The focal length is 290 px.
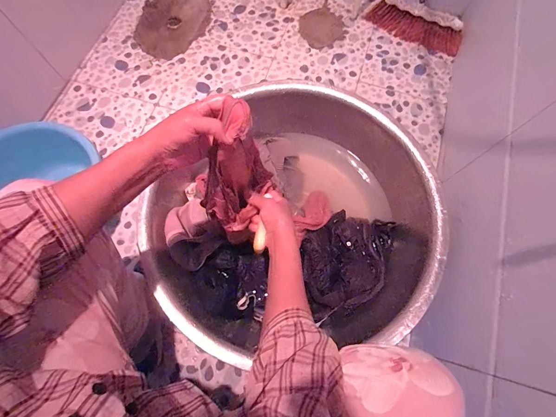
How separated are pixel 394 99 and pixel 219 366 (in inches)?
37.76

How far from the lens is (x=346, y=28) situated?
108.7cm

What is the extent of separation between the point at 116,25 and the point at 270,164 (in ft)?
2.86

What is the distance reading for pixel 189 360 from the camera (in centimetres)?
72.1

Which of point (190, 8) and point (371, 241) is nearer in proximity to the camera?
point (371, 241)

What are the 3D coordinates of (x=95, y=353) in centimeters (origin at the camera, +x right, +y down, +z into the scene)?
(-25.2, 20.0, 40.4)

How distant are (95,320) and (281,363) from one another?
272 mm

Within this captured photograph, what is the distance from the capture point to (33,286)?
1.017 feet

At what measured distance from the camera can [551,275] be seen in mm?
413

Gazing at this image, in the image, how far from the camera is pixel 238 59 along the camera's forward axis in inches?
40.37

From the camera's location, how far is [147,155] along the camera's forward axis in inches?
14.15

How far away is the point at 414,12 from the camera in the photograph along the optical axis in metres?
1.02

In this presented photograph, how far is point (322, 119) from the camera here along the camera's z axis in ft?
2.64

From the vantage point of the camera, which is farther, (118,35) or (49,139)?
(118,35)

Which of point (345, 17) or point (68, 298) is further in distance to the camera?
point (345, 17)

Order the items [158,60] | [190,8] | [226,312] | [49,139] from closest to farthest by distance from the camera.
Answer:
[226,312], [49,139], [158,60], [190,8]

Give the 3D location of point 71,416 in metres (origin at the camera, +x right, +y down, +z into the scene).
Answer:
(-0.161, 0.162, 0.229)

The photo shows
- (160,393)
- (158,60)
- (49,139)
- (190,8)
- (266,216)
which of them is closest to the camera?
(160,393)

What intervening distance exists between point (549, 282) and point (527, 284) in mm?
32

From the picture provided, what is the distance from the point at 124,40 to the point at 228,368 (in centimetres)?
114.9

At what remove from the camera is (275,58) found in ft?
3.38

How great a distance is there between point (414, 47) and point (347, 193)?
0.63 meters

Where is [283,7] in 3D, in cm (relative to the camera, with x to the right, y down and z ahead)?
(2.0, -76.7, 111.6)
